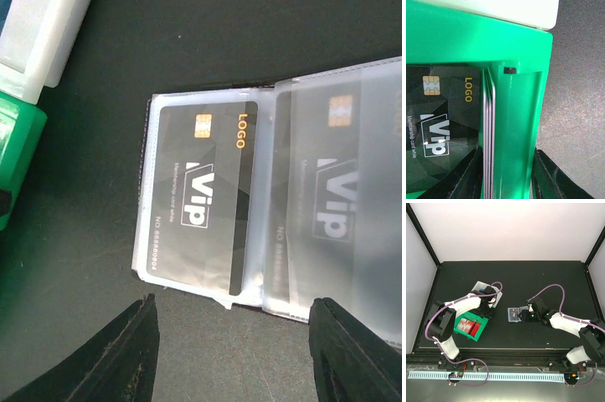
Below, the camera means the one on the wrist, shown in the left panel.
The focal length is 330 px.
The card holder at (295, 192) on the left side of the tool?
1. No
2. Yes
1
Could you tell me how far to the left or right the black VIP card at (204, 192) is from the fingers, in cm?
Left 1.3 centimetres
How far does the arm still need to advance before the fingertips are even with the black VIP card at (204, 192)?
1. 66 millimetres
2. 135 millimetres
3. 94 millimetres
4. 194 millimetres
1
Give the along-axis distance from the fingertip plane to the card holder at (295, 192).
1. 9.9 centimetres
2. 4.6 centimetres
2
